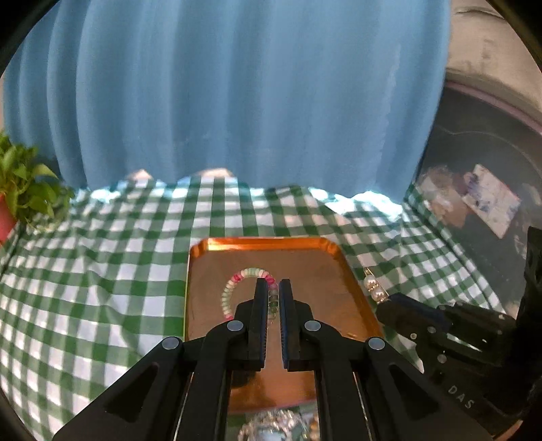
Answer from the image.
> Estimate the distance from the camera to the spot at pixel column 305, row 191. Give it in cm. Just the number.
48
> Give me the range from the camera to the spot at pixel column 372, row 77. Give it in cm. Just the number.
31
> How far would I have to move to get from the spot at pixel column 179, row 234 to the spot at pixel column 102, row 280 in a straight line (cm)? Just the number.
16
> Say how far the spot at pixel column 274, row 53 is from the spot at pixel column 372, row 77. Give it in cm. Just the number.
20
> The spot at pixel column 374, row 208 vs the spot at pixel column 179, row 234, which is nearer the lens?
spot at pixel column 179, row 234
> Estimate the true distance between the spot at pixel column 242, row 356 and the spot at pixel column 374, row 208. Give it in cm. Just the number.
55
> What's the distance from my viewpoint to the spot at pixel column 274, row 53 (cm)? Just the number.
28
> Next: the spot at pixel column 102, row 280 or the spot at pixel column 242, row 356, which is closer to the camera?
spot at pixel column 242, row 356
